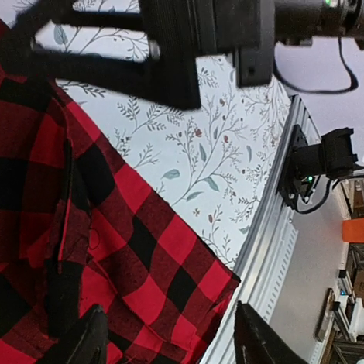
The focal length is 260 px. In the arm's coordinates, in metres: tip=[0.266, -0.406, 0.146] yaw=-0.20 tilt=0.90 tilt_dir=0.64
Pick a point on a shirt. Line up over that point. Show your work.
Shirt: pixel (3, 194)
Going straight down, the gripper lands at: (64, 269)
Gap right in the image ≈ -0.052 m
Gap up in the image ≈ 0.056 m
Image right, in the arm's axes = (cos(yaw), sin(yaw)) = (cos(-0.20), sin(-0.20)) = (0.980, -0.199)
Image up, in the arm's axes = (-sin(yaw), cos(yaw)) = (0.199, 0.980)
Move = gap right * image right + gap up * image up = -0.052 * (0.980, -0.199) + 0.056 * (0.199, 0.980) = (-0.040, 0.065) m
Goal = tip + move = (0.266, -0.406) + (-0.040, 0.065) = (0.226, -0.341) m
Distance to move = sqrt((-0.040)^2 + 0.065^2) = 0.076 m
Lined up to begin with (within 0.02 m)? 0.076 >= 0.02, so no
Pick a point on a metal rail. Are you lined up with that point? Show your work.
Metal rail: pixel (273, 256)
Going straight down, the gripper lands at: (64, 269)
Gap right in the image ≈ 0.342 m
Gap up in the image ≈ -0.015 m (as if seen from straight overhead; perspective puts the point's pixel above the landing spot)
Image right, in the arm's axes = (cos(yaw), sin(yaw)) = (cos(-0.20), sin(-0.20)) = (0.980, -0.199)
Image up, in the arm's axes = (-sin(yaw), cos(yaw)) = (0.199, 0.980)
Move = gap right * image right + gap up * image up = 0.342 * (0.980, -0.199) + (-0.015) * (0.199, 0.980) = (0.332, -0.083) m
Goal = tip + move = (0.266, -0.406) + (0.332, -0.083) = (0.598, -0.489) m
Distance to move = sqrt(0.332^2 + (-0.083)^2) = 0.342 m
Lined up (within 0.02 m)? 0.342 >= 0.02, so no
